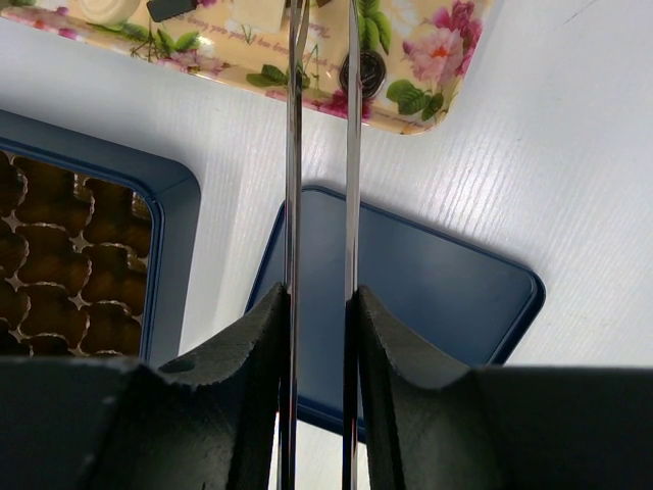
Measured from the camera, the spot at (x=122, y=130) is 26 cm away.
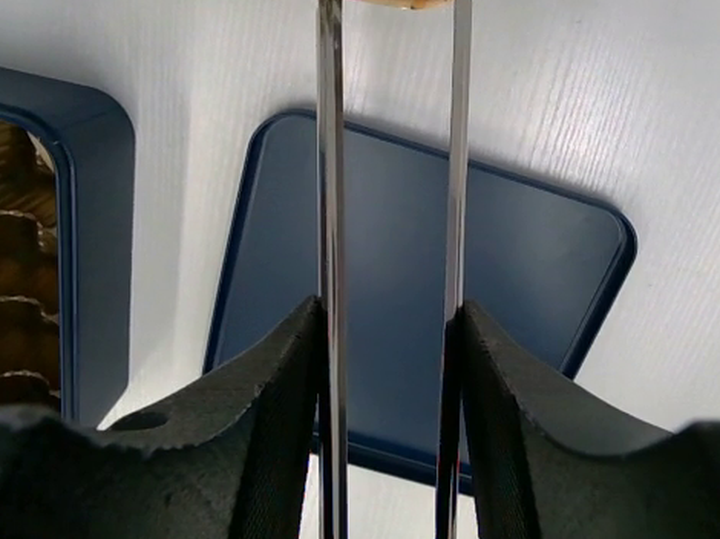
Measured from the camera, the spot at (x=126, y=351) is 33 cm away.
